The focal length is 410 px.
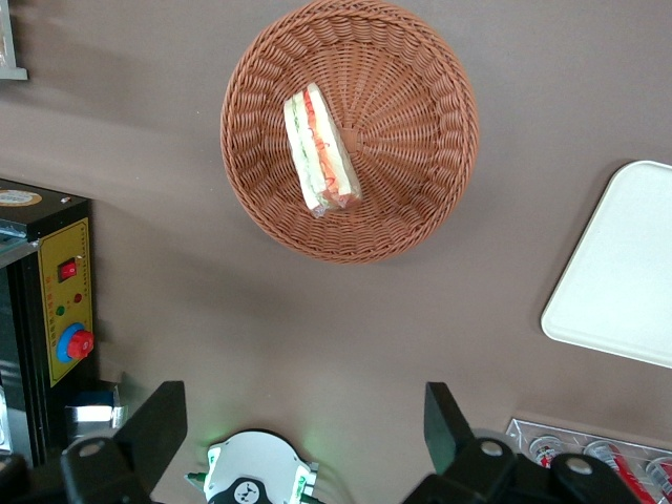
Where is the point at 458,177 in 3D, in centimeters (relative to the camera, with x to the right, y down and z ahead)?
(13.7, -9.1, 46.7)

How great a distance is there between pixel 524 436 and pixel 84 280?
724mm

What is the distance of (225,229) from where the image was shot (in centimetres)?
57.5

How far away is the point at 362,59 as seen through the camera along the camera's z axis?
0.466 metres

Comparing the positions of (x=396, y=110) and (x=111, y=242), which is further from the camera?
(x=111, y=242)

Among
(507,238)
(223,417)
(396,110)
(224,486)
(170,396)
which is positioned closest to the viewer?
(170,396)

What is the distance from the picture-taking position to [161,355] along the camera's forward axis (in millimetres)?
670

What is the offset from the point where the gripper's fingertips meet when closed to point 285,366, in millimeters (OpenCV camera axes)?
(-75, 125, 496)

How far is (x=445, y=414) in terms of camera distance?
0.122m

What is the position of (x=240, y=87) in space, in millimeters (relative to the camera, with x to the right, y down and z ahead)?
(-110, -190, 454)

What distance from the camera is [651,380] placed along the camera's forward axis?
612 mm

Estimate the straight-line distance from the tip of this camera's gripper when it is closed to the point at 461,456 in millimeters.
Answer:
75

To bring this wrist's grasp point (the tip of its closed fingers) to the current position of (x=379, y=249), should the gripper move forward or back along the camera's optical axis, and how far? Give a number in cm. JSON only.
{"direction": "forward", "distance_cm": 35.3}

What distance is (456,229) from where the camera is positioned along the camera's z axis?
0.547m

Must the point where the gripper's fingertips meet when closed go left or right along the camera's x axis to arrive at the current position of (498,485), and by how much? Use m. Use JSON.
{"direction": "right", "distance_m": 0.048}

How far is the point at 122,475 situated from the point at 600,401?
73.3 centimetres

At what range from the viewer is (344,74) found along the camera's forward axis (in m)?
0.473

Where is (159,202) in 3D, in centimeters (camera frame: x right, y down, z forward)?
(-25.1, -7.7, 56.7)

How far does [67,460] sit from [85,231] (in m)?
0.557

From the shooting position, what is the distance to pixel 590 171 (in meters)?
0.503

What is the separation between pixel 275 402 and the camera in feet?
2.261

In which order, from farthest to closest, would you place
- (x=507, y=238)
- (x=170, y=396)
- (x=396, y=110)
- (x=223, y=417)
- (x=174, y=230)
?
1. (x=223, y=417)
2. (x=174, y=230)
3. (x=507, y=238)
4. (x=396, y=110)
5. (x=170, y=396)

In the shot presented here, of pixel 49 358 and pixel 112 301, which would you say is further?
pixel 112 301

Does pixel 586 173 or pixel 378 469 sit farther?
pixel 378 469

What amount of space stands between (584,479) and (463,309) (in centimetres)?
51.8

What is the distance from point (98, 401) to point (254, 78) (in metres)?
0.545

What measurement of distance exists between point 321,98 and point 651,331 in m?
0.559
